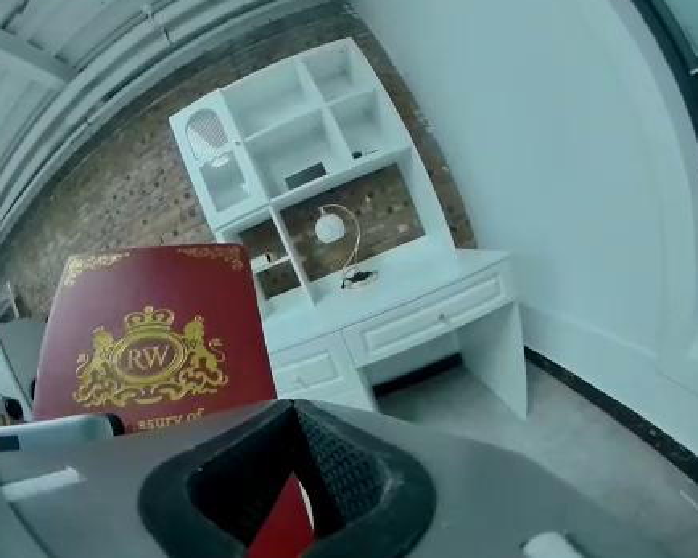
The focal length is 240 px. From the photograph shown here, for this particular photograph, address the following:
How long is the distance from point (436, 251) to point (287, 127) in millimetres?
930

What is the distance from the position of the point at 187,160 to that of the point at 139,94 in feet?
3.369

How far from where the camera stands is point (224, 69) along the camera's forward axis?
112.8 cm

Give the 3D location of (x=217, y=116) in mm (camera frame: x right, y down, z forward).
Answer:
(-584, -779, 904)

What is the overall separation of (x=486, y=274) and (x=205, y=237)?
1415mm

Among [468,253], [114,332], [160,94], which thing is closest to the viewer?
[114,332]

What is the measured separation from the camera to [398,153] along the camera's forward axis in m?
1.094

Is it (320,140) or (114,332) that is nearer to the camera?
(114,332)

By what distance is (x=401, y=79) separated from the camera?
1.271m

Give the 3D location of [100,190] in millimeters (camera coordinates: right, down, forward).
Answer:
(-1728, -650, 1112)

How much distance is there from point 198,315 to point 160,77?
2041mm

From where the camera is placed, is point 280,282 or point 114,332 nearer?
point 114,332

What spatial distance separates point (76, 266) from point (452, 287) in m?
0.840

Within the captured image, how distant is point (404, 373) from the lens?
1.453 metres

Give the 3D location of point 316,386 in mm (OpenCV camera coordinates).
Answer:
(-100, 359, 767)

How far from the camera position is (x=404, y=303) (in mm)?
755

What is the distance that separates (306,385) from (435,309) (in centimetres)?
48.0

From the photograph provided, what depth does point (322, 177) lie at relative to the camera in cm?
101.6

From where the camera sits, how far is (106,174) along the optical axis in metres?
1.104

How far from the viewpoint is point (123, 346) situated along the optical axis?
0.116m

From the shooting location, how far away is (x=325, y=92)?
117.5 cm

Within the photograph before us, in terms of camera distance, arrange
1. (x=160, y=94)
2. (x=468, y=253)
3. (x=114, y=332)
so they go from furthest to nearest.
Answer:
(x=160, y=94), (x=468, y=253), (x=114, y=332)

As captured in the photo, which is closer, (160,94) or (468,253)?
(468,253)
